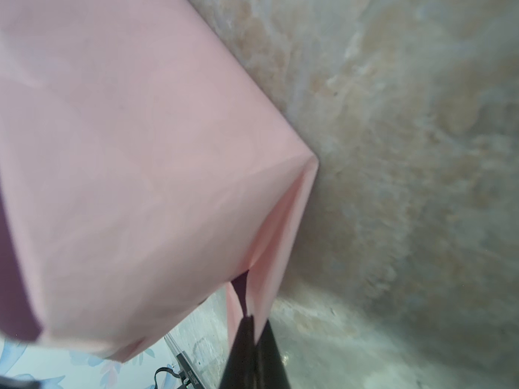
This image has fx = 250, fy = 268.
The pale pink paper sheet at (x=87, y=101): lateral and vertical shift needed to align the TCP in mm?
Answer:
left 39 mm, up 78 mm
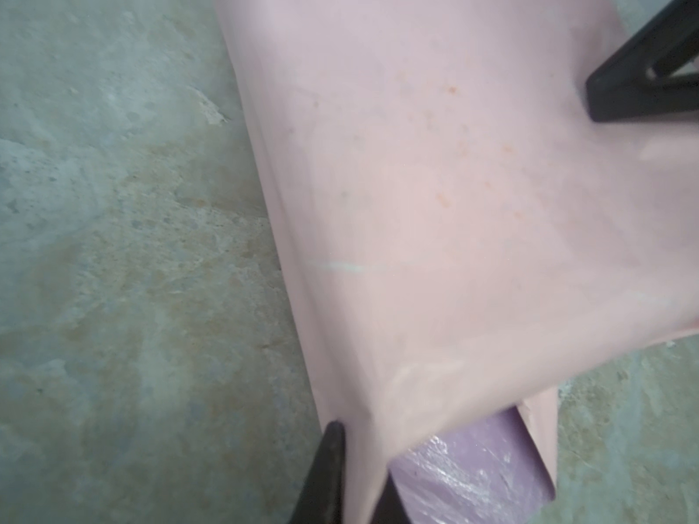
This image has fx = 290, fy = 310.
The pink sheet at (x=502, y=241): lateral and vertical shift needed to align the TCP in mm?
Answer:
right 32 mm, up 65 mm
